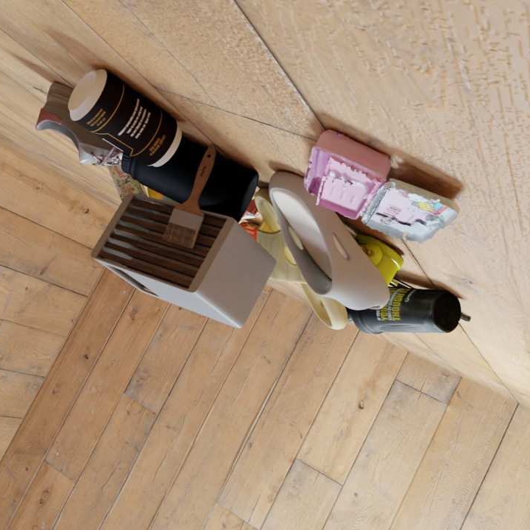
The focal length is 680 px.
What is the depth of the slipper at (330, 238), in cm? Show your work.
Edges: (275, 172), (373, 309)
Actual span across the line of sight ≈ 23.0 cm
Span in pixels = √((373 − 275)² + (309 − 172)²) = 168 px
Distance = focal length × actual span ÷ span in pixels = 680 × 23.0 ÷ 168 = 93.1 cm
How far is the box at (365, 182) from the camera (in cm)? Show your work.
Edges: (309, 153), (451, 222)
Actual span across the line of sight ≈ 16.3 cm
Span in pixels = √((451 − 309)² + (222 − 153)²) = 158 px
Distance = focal length × actual span ÷ span in pixels = 680 × 16.3 ÷ 158 = 70.2 cm
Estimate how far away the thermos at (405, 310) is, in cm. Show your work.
Edges: (347, 311), (461, 309)
Actual span across the line of sight ≈ 20.3 cm
Span in pixels = √((461 − 347)² + (311 − 309)²) = 114 px
Distance = focal length × actual span ÷ span in pixels = 680 × 20.3 ÷ 114 = 121.1 cm
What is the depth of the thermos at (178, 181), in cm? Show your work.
Edges: (124, 155), (243, 213)
Actual span across the line of sight ≈ 18.7 cm
Span in pixels = √((243 − 124)² + (213 − 155)²) = 132 px
Distance = focal length × actual span ÷ span in pixels = 680 × 18.7 ÷ 132 = 96.3 cm
